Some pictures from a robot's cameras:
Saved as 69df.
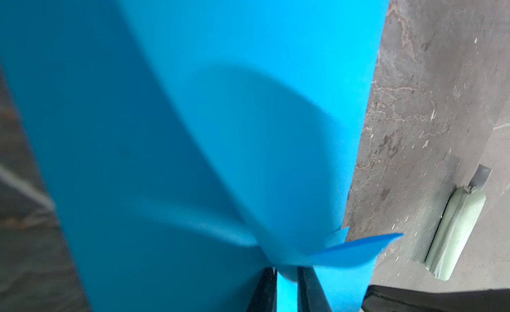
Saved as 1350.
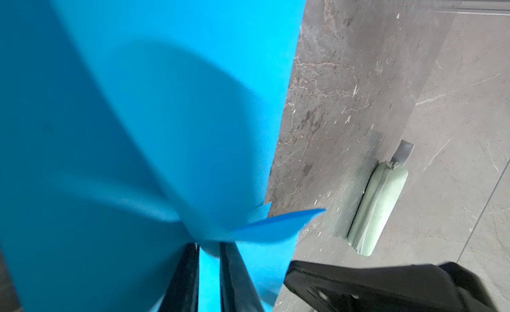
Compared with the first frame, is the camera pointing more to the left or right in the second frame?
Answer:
right
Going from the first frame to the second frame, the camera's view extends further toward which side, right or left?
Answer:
right
